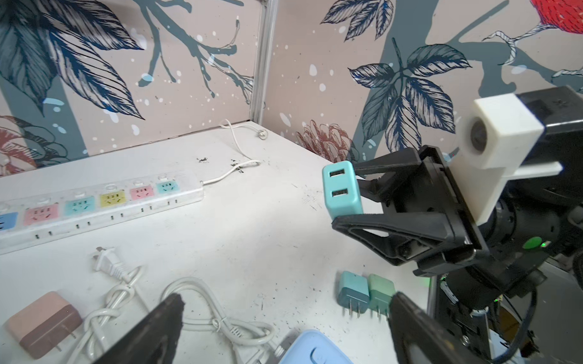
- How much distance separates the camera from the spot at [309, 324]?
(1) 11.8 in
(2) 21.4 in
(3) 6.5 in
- 1
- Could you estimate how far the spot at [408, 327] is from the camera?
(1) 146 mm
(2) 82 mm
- 2
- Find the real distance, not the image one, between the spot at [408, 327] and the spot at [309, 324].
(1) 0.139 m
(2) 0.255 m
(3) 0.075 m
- 2
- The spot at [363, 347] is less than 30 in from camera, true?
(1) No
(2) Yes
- 2
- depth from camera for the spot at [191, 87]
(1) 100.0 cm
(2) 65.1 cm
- 2
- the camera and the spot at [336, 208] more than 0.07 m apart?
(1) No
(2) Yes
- 2
